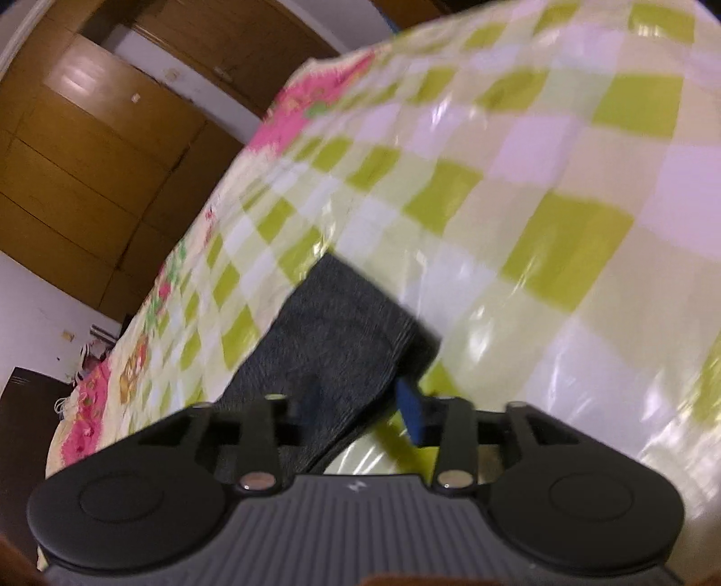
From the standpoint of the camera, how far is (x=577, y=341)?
0.375 ft

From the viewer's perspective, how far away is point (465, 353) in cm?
15.5

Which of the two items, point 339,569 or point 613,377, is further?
point 613,377

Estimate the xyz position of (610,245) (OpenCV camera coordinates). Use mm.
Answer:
(110, -27, 114)

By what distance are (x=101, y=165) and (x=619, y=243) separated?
2.535m

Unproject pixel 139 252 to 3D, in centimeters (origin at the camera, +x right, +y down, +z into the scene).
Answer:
(-156.1, -39.6, 205.1)

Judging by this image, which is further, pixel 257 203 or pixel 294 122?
pixel 294 122

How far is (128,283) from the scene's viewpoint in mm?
2116

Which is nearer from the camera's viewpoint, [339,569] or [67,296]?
[339,569]

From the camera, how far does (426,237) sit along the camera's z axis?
214mm

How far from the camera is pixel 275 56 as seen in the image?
219.5cm

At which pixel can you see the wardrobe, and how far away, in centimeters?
[90,157], 156.0 centimeters

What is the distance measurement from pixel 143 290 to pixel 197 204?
783 millimetres

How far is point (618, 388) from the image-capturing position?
3.70 inches

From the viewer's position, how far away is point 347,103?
0.476 metres

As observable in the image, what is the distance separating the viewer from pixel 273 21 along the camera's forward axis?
6.611ft

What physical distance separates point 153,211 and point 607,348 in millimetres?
2486

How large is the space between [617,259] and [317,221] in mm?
276
